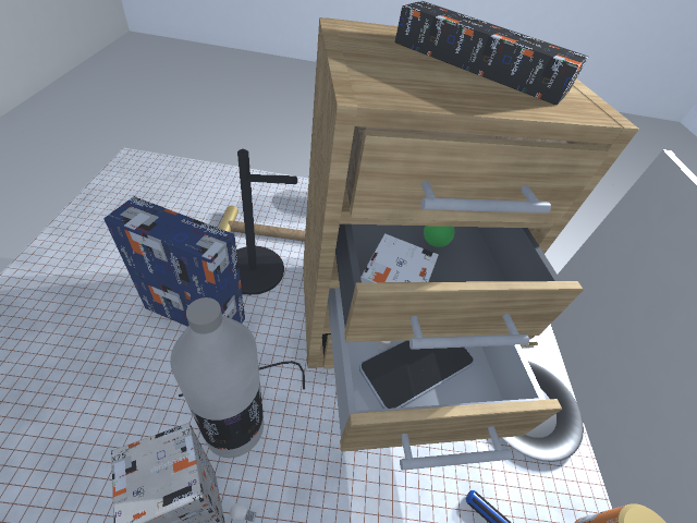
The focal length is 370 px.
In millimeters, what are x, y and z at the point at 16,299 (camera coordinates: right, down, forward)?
(-594, 67, 663)

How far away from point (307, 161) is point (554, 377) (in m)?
1.96

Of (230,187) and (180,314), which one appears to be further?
(230,187)

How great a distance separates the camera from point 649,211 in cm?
89.7

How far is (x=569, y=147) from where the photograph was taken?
352 mm

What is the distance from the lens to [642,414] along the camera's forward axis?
0.83 m

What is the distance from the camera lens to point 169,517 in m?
0.34

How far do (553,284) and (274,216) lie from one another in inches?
26.01

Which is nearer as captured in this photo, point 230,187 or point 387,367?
point 387,367

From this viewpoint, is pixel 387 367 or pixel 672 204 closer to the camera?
pixel 387 367

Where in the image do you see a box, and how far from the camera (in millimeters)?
(399, 263), 468 millimeters

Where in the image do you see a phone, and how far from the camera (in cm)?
(411, 372), 51.4 cm

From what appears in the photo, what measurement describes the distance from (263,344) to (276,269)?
0.17 metres

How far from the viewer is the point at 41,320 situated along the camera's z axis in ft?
2.11

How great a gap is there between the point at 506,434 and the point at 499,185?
1.031 feet

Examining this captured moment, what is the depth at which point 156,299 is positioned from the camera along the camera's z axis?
63.9 centimetres

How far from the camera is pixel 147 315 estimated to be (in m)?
0.68

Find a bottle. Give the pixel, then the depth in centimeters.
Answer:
[220,378], 36.8 centimeters

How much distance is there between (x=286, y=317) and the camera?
712 mm

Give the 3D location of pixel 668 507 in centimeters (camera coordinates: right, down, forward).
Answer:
(63.8, 49.1, 74.0)
